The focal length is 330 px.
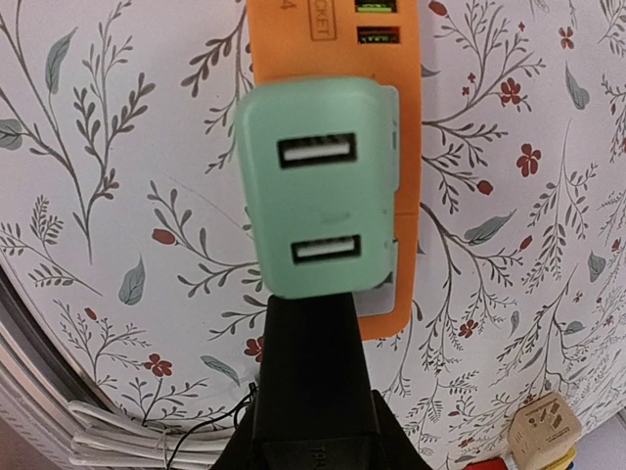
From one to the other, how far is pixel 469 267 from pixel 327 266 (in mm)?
129

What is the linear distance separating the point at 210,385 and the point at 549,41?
0.850 ft

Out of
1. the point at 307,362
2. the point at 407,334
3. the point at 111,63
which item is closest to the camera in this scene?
the point at 307,362

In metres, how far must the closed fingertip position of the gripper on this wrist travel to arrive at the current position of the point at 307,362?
0.028

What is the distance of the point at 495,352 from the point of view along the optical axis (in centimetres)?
20.0

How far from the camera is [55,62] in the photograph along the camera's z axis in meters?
0.095

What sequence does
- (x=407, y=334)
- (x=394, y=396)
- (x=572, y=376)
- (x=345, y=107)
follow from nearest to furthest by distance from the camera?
(x=345, y=107) < (x=407, y=334) < (x=394, y=396) < (x=572, y=376)

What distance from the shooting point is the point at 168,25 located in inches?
3.87

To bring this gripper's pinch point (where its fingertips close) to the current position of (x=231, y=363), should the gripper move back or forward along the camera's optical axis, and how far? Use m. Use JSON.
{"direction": "forward", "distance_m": 0.079}

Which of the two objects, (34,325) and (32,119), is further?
(34,325)

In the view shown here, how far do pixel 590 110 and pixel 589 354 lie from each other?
0.811 ft

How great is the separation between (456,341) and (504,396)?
0.378 ft

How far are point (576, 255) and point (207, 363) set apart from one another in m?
0.238

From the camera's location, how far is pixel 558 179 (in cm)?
14.6

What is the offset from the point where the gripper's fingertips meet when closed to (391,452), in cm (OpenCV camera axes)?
(1.6, -0.4, -3.1)

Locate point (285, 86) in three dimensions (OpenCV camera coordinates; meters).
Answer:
(-0.004, -0.022, 0.048)

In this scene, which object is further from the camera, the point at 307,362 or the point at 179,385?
the point at 179,385

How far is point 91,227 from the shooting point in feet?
0.421

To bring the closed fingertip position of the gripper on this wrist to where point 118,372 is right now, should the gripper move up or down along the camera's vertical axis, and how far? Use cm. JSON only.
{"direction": "down", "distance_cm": 3.3}

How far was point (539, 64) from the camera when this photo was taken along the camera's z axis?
11.8 centimetres

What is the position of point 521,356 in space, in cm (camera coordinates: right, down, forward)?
(15.8, 9.4, 20.9)

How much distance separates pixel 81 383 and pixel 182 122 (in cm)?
18.9

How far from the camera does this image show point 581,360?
237 mm

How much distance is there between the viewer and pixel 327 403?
0.215ft

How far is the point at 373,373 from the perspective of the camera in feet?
0.619

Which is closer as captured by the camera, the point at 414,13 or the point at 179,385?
the point at 414,13

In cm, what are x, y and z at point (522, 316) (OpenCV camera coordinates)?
(13.8, 5.5, 18.8)
